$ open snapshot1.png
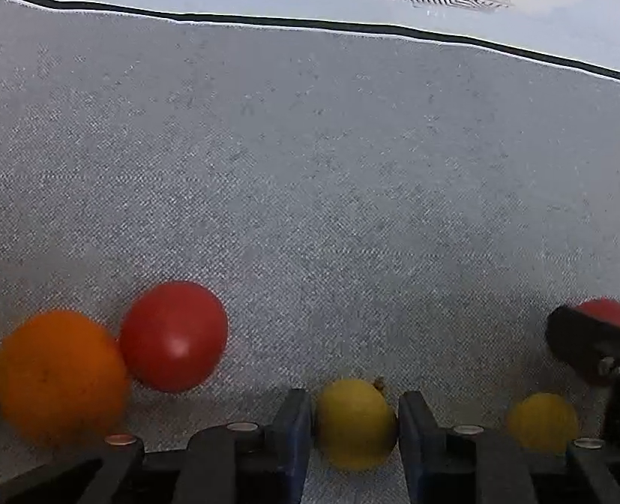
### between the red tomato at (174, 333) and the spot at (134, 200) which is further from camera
the spot at (134, 200)

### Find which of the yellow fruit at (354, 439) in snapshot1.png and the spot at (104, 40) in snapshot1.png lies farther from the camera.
the spot at (104, 40) in snapshot1.png

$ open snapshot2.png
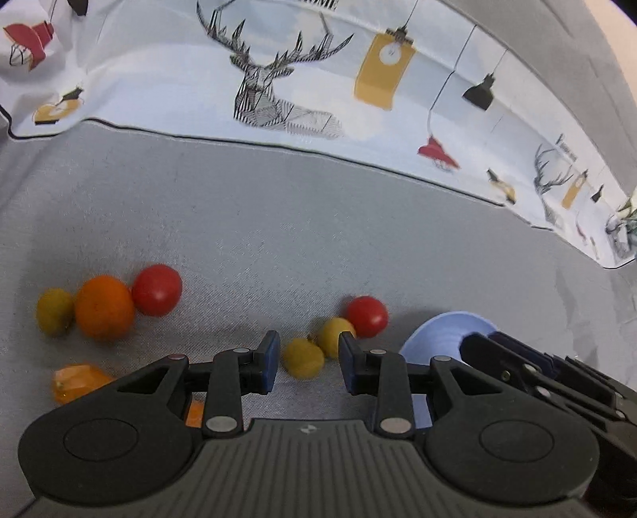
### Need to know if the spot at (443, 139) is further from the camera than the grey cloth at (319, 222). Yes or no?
yes

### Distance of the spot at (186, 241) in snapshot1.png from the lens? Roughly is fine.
18 cm

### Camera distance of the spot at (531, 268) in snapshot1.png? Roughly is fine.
21 cm

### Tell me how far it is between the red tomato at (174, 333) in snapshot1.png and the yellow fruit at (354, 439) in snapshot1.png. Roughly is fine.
6 cm

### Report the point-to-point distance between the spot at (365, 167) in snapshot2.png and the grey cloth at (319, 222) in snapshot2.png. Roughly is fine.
10 cm

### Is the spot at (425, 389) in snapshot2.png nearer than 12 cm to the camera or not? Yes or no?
yes

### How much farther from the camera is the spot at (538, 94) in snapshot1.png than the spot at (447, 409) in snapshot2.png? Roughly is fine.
18 cm

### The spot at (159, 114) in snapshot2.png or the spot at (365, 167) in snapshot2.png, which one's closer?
the spot at (159, 114) in snapshot2.png

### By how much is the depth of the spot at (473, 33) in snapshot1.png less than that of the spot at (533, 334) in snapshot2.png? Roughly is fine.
4 cm

